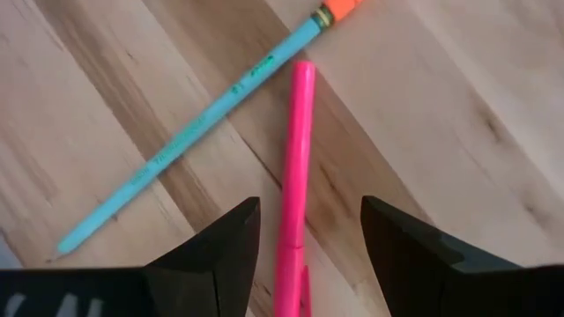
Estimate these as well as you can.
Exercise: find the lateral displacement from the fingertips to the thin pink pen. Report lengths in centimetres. 0.8 centimetres left
